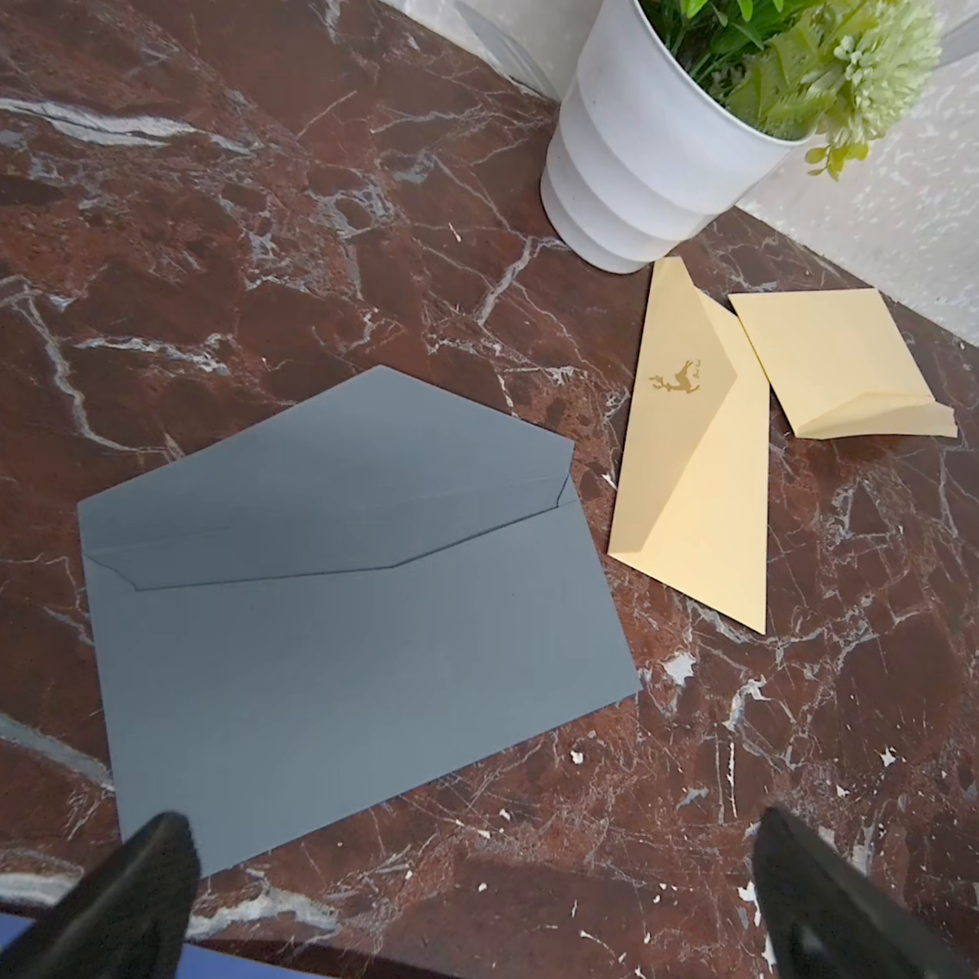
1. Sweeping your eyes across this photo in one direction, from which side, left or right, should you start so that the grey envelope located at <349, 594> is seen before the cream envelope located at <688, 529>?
left
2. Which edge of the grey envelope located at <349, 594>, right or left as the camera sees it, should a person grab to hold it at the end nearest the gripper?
right
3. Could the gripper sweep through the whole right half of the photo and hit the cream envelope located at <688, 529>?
yes
